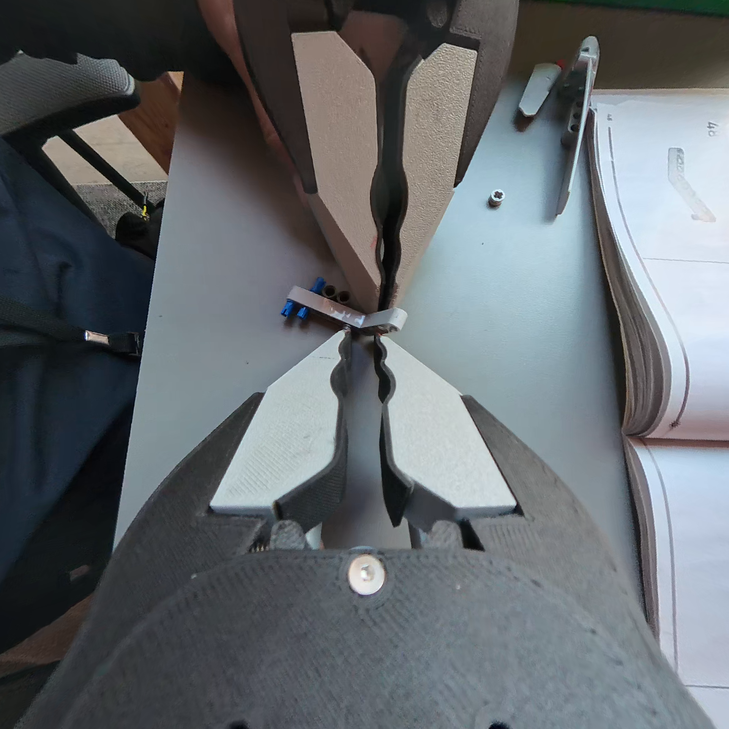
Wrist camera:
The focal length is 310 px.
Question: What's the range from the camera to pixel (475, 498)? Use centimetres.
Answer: Around 6.6 centimetres.

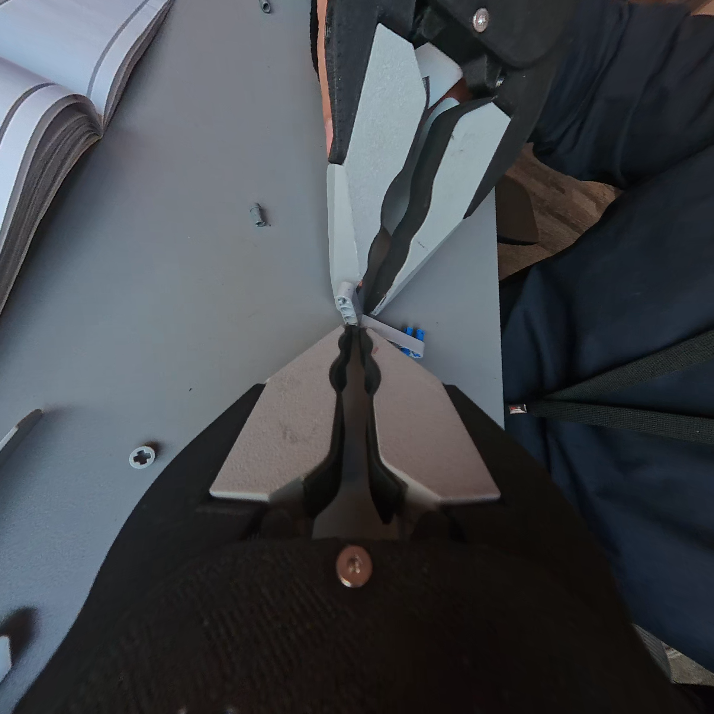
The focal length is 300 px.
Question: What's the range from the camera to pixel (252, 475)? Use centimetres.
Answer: Around 6.8 centimetres.

